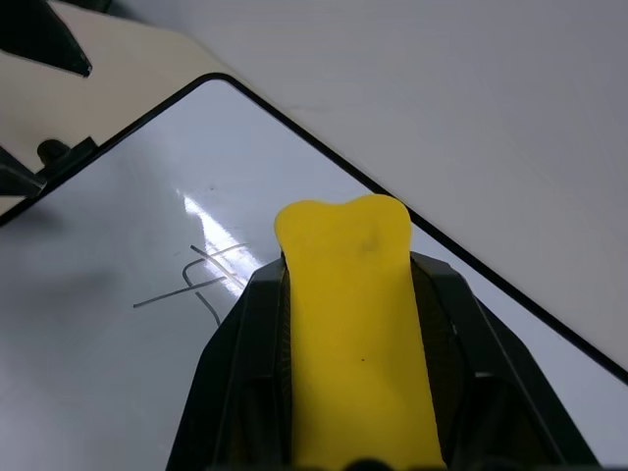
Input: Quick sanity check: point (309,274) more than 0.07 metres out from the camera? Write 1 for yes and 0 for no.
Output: 1
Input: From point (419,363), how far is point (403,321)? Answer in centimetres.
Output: My estimate is 1.0 centimetres.
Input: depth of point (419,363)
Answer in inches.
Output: Close to 3.2 inches.
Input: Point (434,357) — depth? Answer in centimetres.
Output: 7.5 centimetres, roughly.
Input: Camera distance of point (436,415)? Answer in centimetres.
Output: 7.4 centimetres, roughly.
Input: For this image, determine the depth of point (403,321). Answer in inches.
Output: It's about 3.4 inches away.
